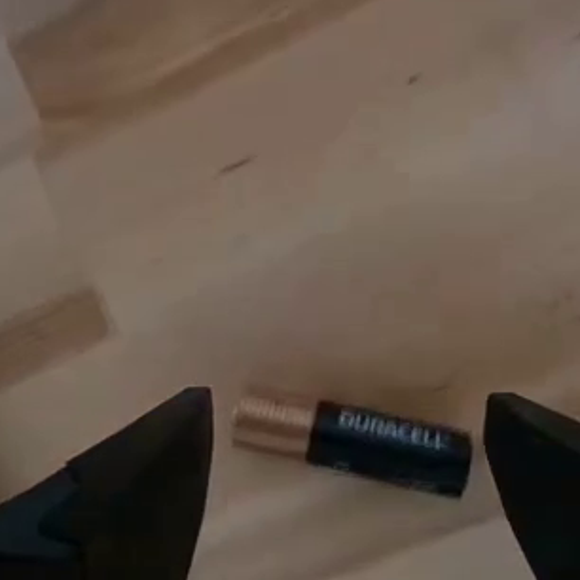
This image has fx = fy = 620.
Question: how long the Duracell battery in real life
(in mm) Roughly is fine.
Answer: 50 mm

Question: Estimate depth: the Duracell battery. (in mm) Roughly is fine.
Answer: 126 mm

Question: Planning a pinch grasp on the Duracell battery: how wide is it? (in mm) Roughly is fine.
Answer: 14 mm

